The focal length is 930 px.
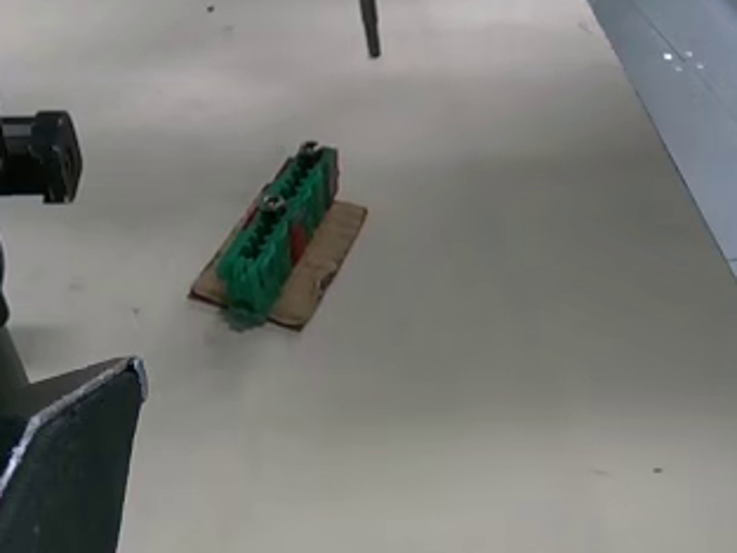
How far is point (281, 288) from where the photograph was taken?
20.5cm

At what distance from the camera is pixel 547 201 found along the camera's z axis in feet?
0.752

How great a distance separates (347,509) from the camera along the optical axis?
0.167m

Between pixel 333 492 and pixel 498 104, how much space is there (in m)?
0.131

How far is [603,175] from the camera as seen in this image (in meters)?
0.237

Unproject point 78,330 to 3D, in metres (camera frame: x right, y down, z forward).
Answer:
(-0.062, 0.012, 0.199)

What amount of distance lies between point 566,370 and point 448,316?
0.093 feet

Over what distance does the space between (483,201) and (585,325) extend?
0.046 metres

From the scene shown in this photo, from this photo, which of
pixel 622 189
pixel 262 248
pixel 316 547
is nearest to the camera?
pixel 316 547

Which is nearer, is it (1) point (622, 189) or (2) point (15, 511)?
(2) point (15, 511)

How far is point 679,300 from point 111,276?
0.418ft

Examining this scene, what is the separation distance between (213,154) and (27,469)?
17.7 centimetres

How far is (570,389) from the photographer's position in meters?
0.187

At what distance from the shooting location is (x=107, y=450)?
0.297ft

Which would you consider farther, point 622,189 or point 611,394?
point 622,189

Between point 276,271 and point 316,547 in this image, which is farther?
point 276,271

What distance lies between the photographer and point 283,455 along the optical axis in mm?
176

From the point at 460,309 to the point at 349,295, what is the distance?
2.5 centimetres

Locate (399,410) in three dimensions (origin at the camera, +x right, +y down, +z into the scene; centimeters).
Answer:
(0.6, 2.7, 18.4)

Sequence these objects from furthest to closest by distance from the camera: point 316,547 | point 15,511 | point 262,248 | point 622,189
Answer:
point 622,189, point 262,248, point 316,547, point 15,511

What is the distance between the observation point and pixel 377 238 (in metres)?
0.220

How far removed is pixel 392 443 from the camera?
178 mm

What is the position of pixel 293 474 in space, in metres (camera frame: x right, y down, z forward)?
(-0.014, 0.037, 0.173)
